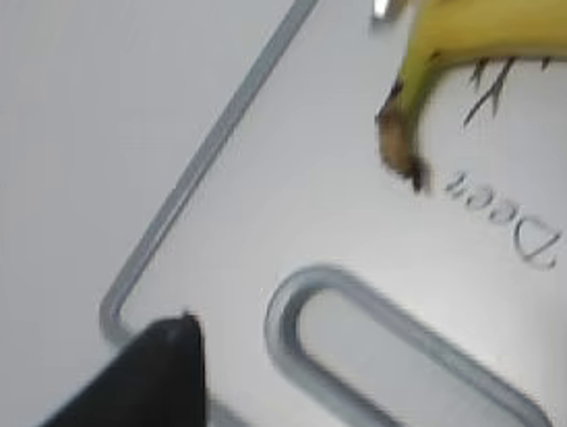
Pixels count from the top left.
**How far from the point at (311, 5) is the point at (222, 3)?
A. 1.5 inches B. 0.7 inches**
A.

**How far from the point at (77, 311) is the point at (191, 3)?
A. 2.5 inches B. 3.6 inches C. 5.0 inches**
C.

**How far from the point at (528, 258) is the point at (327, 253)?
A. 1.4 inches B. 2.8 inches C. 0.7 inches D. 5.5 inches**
B.

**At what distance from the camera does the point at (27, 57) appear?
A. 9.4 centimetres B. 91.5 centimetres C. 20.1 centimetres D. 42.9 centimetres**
D.

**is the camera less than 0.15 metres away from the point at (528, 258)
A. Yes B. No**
B.

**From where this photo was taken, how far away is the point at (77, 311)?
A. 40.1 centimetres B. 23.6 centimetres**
A.

